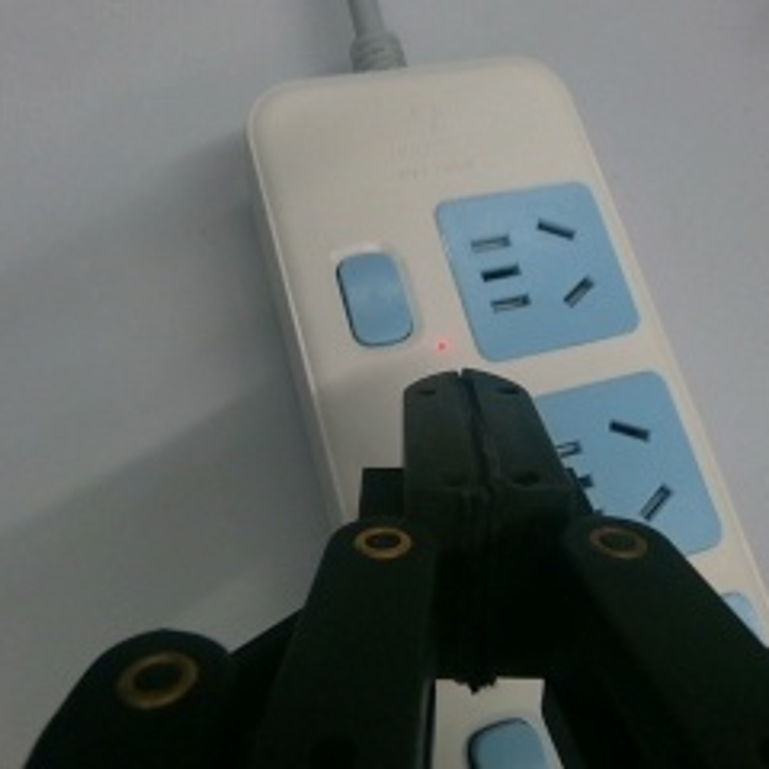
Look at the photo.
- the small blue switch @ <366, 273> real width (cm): 1
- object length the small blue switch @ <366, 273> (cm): 2
